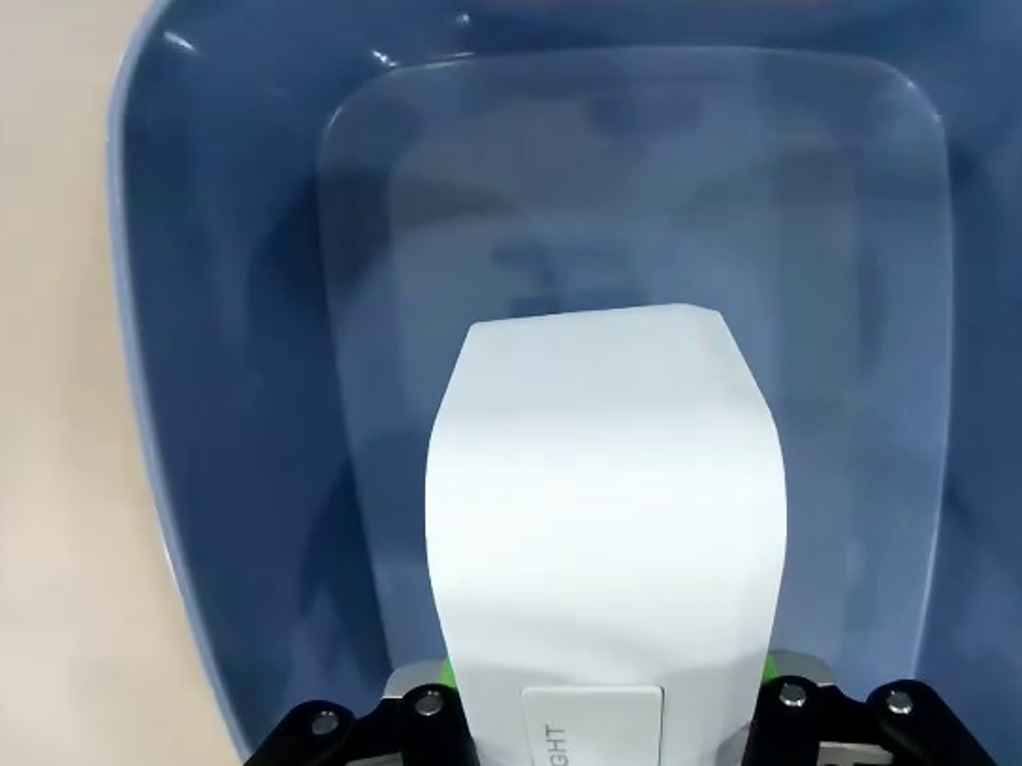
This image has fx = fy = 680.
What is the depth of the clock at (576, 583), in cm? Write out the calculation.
Physical size ≈ 4.6 cm
Opposite edges: (434, 597), (783, 565)
Size in pixels = √((783 - 434)² + (597 - 565)²) = 350 px
Distance = focal length × physical size / size in pixels = 680 × 4.6 / 350 = 8.9 cm
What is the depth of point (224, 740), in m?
0.226
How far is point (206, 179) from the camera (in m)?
0.112
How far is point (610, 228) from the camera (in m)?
0.177
